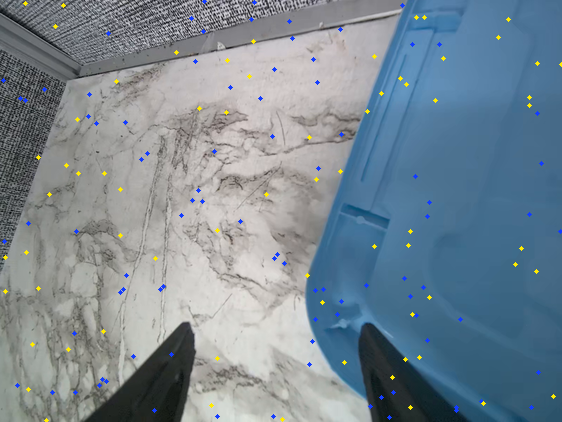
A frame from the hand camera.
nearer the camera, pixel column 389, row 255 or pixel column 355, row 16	pixel column 389, row 255
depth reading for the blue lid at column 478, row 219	10.4 centimetres
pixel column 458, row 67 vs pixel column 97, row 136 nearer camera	pixel column 458, row 67
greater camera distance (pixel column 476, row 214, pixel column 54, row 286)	pixel column 54, row 286
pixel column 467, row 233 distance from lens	10.5 centimetres
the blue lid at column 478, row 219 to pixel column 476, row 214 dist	0.2 centimetres
